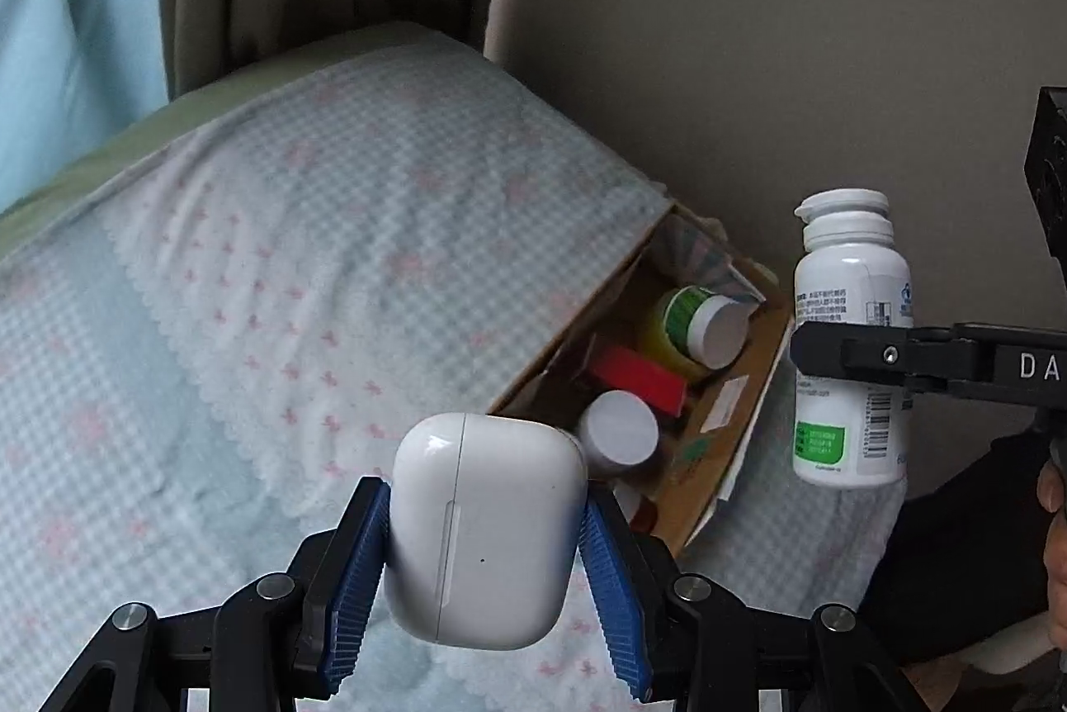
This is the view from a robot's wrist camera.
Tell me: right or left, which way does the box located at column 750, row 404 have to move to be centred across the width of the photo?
left
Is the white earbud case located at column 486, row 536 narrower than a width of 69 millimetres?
yes
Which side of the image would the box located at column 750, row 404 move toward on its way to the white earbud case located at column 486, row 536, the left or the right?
left
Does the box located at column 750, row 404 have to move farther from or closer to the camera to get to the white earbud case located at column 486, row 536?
closer
